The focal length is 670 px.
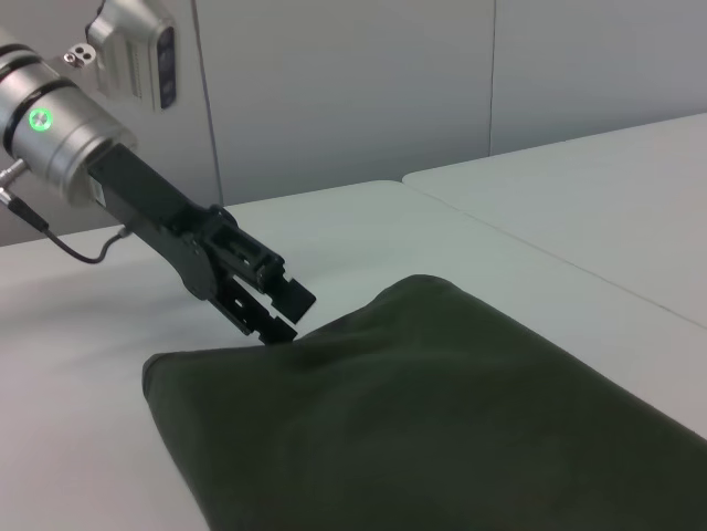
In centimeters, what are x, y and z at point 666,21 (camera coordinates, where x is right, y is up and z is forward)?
(45.8, 36.7, 101.0)

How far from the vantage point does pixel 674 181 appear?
78.0 centimetres

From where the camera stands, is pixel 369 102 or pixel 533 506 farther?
pixel 369 102

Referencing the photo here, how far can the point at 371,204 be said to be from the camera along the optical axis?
77.3 centimetres

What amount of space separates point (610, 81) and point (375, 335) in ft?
2.44

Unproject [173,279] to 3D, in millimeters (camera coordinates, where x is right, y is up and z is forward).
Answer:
(-167, -11, 601)

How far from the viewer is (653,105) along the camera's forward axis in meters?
1.06

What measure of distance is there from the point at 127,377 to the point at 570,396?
0.29 m

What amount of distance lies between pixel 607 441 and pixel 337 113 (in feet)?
2.12

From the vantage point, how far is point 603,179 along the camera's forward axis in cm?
80.8

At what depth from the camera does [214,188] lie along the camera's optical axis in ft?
2.88

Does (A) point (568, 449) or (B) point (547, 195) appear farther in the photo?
(B) point (547, 195)

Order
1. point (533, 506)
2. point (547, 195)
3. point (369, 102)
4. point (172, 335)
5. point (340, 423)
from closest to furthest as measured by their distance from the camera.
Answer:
point (533, 506)
point (340, 423)
point (172, 335)
point (547, 195)
point (369, 102)

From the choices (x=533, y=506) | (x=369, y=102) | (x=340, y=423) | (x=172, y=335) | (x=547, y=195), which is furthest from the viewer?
(x=369, y=102)

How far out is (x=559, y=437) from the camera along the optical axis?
0.36 metres

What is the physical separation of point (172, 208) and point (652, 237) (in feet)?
1.44

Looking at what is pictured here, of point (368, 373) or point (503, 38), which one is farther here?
point (503, 38)

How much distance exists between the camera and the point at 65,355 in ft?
1.60

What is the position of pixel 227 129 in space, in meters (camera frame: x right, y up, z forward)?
(-0.171, 0.176, 0.861)

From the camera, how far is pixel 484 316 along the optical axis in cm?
47.8

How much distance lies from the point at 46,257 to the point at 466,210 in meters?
0.43

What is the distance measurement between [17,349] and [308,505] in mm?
294

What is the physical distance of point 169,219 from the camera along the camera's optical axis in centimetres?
42.7
